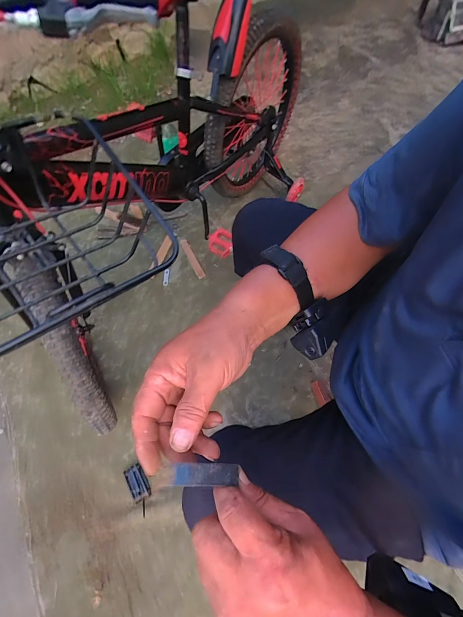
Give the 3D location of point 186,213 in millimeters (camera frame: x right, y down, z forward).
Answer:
(-172, -366, 1136)

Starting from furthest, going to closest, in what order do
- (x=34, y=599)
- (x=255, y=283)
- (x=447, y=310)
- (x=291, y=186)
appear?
1. (x=291, y=186)
2. (x=34, y=599)
3. (x=255, y=283)
4. (x=447, y=310)

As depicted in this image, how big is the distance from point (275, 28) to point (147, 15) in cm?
56.4

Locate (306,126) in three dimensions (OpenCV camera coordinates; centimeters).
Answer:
(30.0, -72.4, 117.5)

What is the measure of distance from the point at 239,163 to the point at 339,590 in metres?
0.984

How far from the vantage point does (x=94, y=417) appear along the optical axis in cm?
56.1

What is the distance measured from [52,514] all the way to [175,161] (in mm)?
978

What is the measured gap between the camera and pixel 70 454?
83.8 cm

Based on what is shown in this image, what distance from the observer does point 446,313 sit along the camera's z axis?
215 mm

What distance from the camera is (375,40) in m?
1.227

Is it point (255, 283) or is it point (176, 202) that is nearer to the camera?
point (255, 283)

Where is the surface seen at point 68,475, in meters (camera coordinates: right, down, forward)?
(-0.455, 0.468, 0.809)

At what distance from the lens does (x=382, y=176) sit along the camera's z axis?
28.4 cm

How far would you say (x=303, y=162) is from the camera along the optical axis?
44.29 inches

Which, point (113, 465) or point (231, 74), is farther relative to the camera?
point (113, 465)

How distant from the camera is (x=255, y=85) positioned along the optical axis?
2.756ft

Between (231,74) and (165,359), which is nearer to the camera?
(165,359)

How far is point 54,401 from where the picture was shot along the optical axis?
90.6 cm

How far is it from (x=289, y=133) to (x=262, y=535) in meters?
1.301

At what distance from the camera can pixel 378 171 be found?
0.292m

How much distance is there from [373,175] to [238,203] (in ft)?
2.947

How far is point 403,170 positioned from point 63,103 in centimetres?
195.8

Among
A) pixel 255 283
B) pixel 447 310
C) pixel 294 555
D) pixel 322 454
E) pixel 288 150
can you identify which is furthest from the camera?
pixel 288 150
